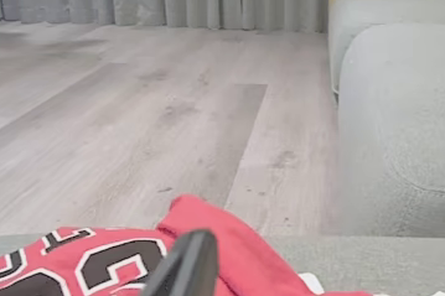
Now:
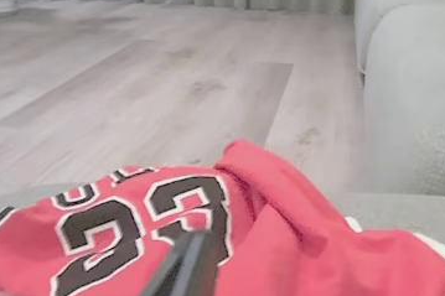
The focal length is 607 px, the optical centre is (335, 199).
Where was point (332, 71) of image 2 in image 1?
[307, 90]
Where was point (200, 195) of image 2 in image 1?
[137, 264]
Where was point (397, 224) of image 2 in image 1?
[361, 279]
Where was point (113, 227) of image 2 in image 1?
out of view
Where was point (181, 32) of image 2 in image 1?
[153, 54]
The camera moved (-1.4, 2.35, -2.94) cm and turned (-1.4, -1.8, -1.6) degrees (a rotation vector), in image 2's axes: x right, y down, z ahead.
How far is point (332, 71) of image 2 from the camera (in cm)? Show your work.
Same point in image 1: (307, 90)
Lens distortion: small
Corrected for the turn = (307, 90) rotated by (1.4, 1.8, 1.6) degrees = (329, 74)
Shift in x = 329 - 332 = -3 px, too small to triangulate
Depth ≈ 231.1 cm
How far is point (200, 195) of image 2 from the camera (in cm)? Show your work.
Same point in image 1: (137, 264)
Lens distortion: small
Corrected for the turn = (137, 264) rotated by (1.4, 1.8, 1.6) degrees = (157, 243)
Shift in y = 243 - 195 = 48 px
Pixels from centre = 243 - 199 = 44 px
Depth = (focal length · move down - pixels from centre · move ahead) / shift = (607 · 2.35 - 44 · (-2.94)) / 48 = (1426.45 - (-129.36)) / 48 = 1555.81 / 48 = 32.4 cm
